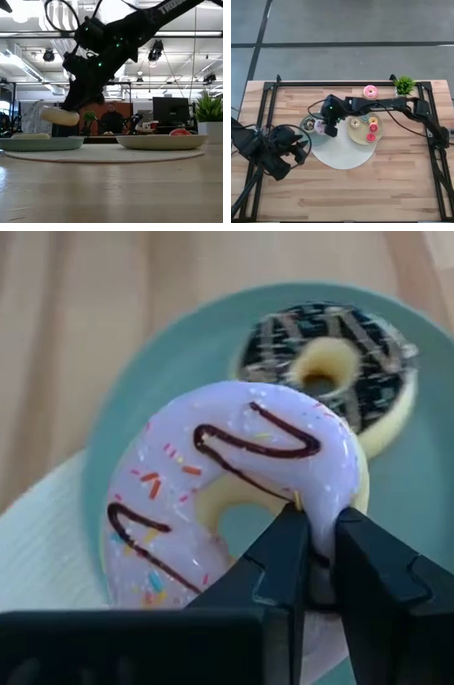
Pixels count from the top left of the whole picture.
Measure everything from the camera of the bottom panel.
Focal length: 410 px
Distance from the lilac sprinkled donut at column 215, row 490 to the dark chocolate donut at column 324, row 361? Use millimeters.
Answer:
About 97 millimeters, straight-line.
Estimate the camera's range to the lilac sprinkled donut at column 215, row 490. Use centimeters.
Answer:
10.5 centimeters, roughly.
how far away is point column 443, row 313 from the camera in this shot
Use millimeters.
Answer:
Around 206 millimeters.
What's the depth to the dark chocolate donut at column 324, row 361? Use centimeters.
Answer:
The dark chocolate donut at column 324, row 361 sits about 17.5 centimeters away.
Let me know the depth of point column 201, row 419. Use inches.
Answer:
Depth: 4.2 inches.
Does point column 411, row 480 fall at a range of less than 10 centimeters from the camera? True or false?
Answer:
False
